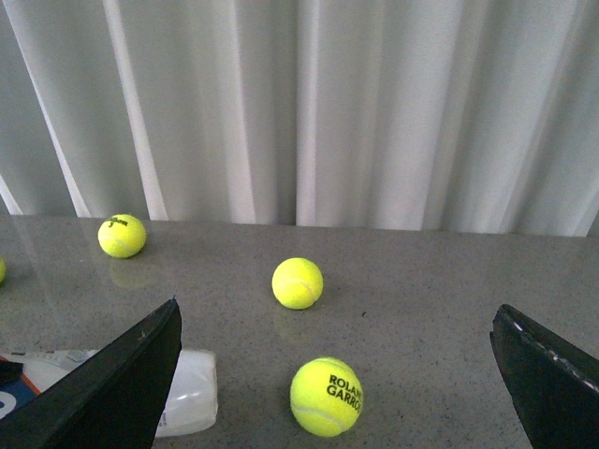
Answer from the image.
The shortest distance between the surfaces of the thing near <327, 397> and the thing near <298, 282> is 4.9 inches.
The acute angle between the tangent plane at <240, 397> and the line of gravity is 90°.
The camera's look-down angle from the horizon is 29°.
